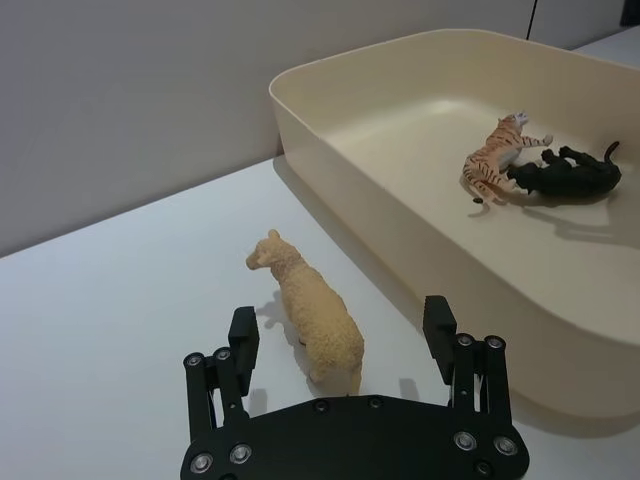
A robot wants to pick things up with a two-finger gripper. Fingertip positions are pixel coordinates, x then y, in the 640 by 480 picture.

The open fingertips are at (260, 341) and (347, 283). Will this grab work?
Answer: Yes

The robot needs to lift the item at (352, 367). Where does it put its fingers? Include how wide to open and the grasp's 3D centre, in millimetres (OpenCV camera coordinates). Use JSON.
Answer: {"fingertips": [[268, 338], [345, 292]], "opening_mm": 48, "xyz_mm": [-7, 42, 207]}

